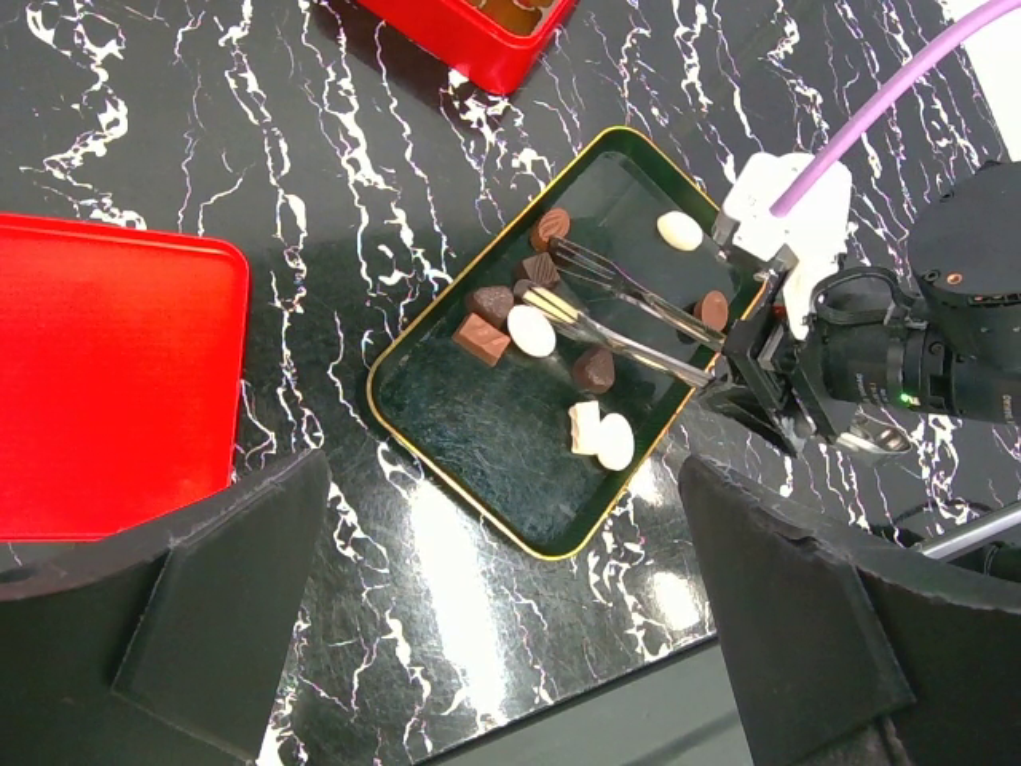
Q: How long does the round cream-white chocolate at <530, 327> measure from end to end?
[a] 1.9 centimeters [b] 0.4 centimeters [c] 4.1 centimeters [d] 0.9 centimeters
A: [c] 4.1 centimeters
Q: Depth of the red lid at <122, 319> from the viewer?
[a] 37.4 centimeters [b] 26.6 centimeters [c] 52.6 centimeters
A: [a] 37.4 centimeters
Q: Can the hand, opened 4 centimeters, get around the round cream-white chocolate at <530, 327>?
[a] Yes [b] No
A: [a] Yes
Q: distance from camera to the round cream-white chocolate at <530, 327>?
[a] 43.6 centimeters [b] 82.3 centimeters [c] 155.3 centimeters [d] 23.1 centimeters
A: [a] 43.6 centimeters
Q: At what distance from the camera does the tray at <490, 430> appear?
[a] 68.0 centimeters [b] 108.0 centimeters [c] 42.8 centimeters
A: [c] 42.8 centimeters
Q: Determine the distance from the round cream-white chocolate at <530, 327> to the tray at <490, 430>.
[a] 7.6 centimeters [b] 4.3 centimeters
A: [a] 7.6 centimeters
